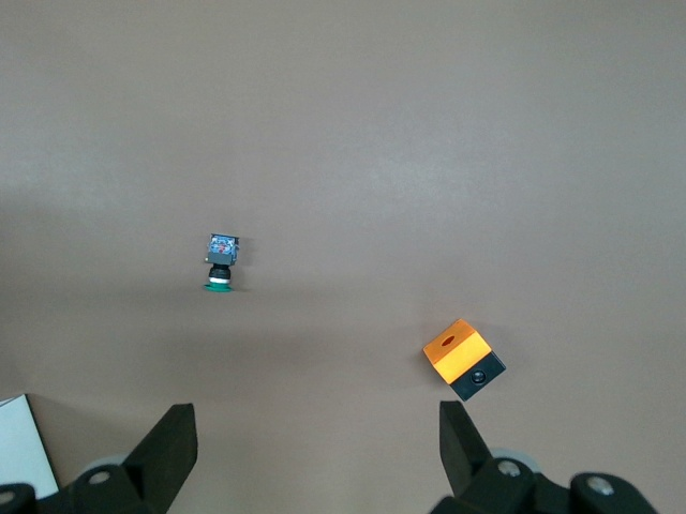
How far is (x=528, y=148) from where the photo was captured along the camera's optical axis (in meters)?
0.576

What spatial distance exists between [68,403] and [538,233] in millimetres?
731

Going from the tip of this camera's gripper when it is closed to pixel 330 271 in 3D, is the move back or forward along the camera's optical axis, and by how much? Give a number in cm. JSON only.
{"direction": "forward", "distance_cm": 42.9}

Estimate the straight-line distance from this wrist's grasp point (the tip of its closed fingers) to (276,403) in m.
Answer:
0.482

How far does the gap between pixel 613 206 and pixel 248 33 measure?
0.563 m

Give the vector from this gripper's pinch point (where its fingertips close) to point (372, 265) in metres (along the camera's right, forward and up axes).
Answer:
(0.049, 0.428, 0.051)

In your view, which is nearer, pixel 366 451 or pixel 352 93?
pixel 352 93

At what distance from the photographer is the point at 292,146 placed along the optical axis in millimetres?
577

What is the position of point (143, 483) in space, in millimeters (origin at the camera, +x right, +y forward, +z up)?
(-56, 114, -62)

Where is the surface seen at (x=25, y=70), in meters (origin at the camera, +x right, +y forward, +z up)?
(-0.441, 0.567, 0.260)

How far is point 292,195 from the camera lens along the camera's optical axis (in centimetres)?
58.3

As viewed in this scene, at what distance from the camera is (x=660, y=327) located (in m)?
0.598

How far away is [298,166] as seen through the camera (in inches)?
22.81

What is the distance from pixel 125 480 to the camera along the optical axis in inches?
4.05

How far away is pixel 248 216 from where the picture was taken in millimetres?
587

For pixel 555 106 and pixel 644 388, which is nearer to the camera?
pixel 555 106

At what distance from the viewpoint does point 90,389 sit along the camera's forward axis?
0.609m

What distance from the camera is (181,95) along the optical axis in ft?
1.870

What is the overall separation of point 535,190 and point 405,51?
0.863 feet

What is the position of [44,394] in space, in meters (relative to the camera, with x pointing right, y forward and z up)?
(-0.446, 0.609, -0.202)

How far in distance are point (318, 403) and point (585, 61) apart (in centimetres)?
61.1

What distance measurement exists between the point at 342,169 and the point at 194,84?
23.5 cm

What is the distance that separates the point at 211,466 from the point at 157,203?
398 mm

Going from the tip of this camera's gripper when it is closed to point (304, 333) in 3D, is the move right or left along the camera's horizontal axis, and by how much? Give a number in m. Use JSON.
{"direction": "left", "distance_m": 0.048}
